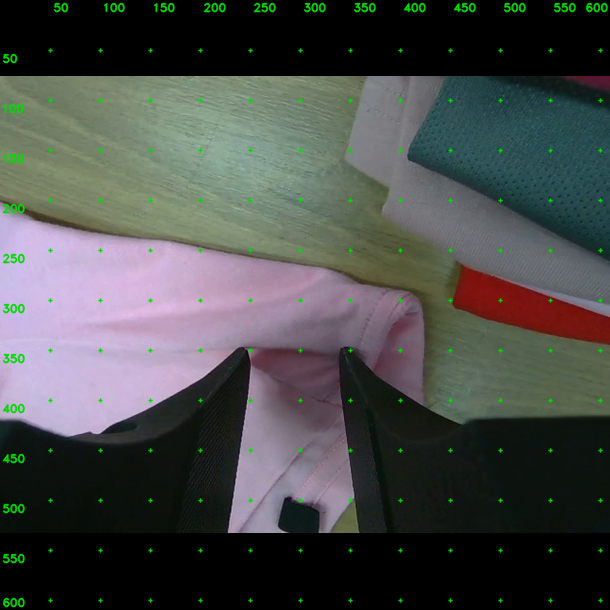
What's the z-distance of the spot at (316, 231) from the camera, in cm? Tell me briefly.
14.4 cm, roughly.
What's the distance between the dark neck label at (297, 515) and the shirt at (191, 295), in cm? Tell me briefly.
roughly 11.2 cm
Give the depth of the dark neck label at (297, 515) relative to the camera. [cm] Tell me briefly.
About 17.1 cm from the camera.
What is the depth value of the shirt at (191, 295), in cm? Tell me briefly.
16.1 cm or so.
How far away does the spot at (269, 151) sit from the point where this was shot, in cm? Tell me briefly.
Estimated at 14.1 cm.
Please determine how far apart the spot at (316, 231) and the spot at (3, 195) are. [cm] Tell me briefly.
Around 15.5 cm.
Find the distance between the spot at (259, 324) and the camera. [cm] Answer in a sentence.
Its depth is about 15.3 cm.
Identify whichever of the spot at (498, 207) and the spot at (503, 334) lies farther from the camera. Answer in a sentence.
The farther one is the spot at (503, 334).
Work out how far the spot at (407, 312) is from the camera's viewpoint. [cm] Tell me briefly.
Around 13.8 cm.
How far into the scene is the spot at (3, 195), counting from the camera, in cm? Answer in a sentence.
I'd estimate 17.8 cm.
